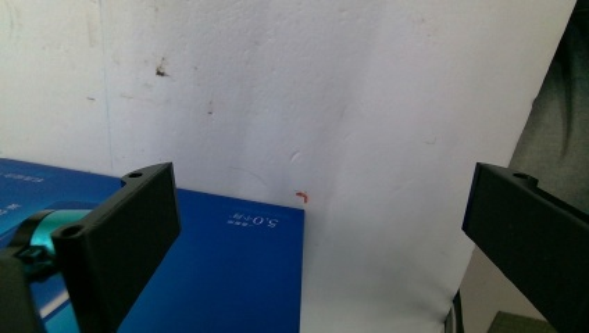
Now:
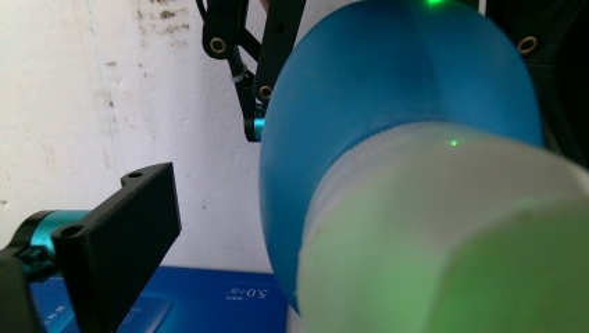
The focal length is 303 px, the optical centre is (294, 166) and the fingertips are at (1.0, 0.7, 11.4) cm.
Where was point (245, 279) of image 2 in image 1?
[250, 207]
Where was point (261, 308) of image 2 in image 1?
[271, 236]
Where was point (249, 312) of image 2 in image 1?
[256, 239]
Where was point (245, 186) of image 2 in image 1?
[265, 90]
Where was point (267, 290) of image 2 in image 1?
[277, 220]
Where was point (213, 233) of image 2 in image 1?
[217, 148]
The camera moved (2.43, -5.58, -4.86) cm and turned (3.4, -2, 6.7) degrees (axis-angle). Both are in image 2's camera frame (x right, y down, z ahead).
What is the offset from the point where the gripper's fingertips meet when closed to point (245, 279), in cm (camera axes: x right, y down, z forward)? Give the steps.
In image 1: (250, 207)
Lens distortion: small
With the camera's turn undone = (250, 207) rotated by (-3.4, 2, -6.7) degrees = (266, 230)
Shift in y = 230 - 279 = -49 px
Pixels from centre = 230 - 166 = 64 px
Depth = (focal length · move down - pixels from centre · move ahead) / shift = (303 · (-5.58) - 64 · (-4.86)) / (-49) = (-1690.74 - (-311.04)) / (-49) = -1379.7 / (-49) = 28.2 cm
Right of the camera = (x - centre x) · depth / focal length = (245 - 294) · 28.2 / 303 = -4.6 cm
Down from the camera = (y - centre y) · depth / focal length = (279 - 166) · 28.2 / 303 = 10.5 cm
From the fingertips = (right, down, depth) - fingertips = (-4.6, 10.5, 28.2) - (1.0, 0.7, 11.4) = (-5.6, 9.8, 16.8) cm
Is that point where the fingertips would close? no
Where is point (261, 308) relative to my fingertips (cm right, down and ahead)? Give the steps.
In image 1: (271, 236)
Lens distortion: small
With the camera's turn undone = (271, 236) rotated by (-3.4, 2, -6.7) degrees = (291, 257)
Shift in y = 257 - 308 = -51 px
Pixels from centre = 257 - 166 = 91 px
Depth = (focal length · move down - pixels from centre · move ahead) / shift = (303 · (-5.58) - 91 · (-4.86)) / (-51) = (-1690.74 - (-442.26)) / (-51) = -1248.48 / (-51) = 24.5 cm
Right of the camera = (x - centre x) · depth / focal length = (261 - 294) · 24.5 / 303 = -2.7 cm
Down from the camera = (y - centre y) · depth / focal length = (308 - 166) · 24.5 / 303 = 11.5 cm
From the fingertips = (right, down, depth) - fingertips = (-2.7, 11.5, 24.5) - (1.0, 0.7, 11.4) = (-3.7, 10.8, 13.1) cm
Is that point where the fingertips would close? no
